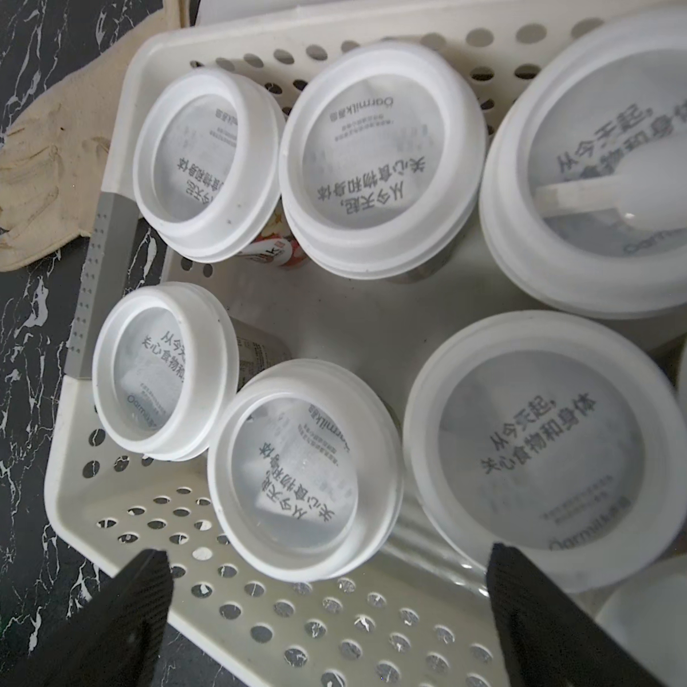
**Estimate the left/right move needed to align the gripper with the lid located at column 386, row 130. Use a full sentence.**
Taken left-right from the claw, the lid located at column 386, row 130 is located 18 millimetres right.

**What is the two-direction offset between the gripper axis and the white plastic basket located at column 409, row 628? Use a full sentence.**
The lateral and vertical move bringing the gripper in line with the white plastic basket located at column 409, row 628 is 33 millimetres right and 85 millimetres down.

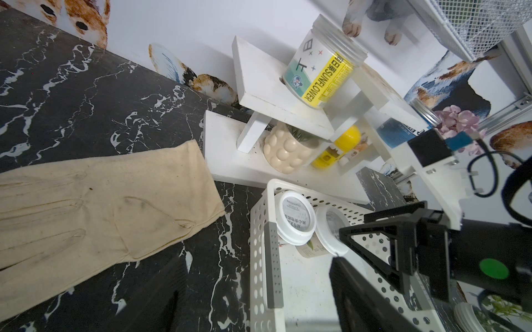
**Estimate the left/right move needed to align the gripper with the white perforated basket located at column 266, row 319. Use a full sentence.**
Taken left-right from the claw, the white perforated basket located at column 266, row 319 is located 6 millimetres right.

